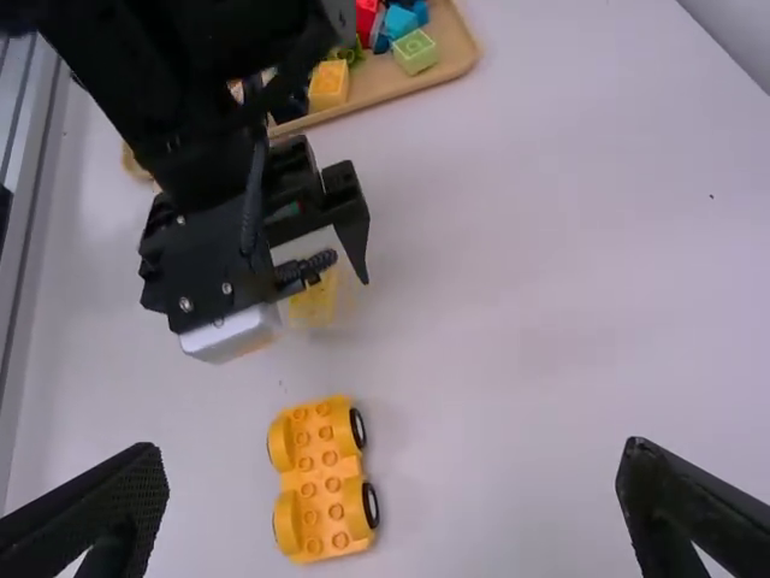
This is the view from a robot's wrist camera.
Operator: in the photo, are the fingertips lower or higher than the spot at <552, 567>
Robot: Higher.
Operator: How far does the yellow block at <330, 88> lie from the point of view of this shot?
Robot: 17.7 inches.
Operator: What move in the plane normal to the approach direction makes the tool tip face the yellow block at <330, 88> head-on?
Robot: Left: 2.2 inches / up: 2.1 inches.
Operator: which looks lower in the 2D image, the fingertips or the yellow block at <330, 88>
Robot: The fingertips.
